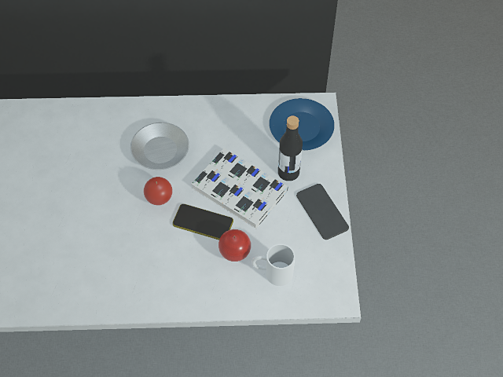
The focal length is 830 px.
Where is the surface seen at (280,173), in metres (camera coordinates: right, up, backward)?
(0.080, 0.039, -2.244)

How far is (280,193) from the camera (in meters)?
2.208

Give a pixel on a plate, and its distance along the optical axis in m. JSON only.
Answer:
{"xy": [310, 122], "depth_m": 2.359}

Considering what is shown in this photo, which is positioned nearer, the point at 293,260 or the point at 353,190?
the point at 293,260

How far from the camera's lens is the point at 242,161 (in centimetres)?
226.3

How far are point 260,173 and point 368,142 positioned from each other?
1.194m

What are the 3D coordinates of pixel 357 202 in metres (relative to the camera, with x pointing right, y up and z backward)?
(0.405, -0.053, -3.188)

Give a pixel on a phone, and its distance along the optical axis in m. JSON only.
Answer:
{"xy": [322, 211], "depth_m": 2.195}

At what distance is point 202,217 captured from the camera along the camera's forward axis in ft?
7.161

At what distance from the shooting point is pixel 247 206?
2.186m

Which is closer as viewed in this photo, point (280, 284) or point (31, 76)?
point (280, 284)

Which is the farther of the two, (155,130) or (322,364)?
(322,364)

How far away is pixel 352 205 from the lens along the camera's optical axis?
3180 millimetres

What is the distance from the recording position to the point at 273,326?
2909 mm

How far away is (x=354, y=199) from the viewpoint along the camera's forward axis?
3.195m

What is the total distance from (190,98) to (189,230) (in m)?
0.444

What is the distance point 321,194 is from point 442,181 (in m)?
1.163

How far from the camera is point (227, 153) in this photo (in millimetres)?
2276

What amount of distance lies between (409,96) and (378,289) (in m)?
0.909
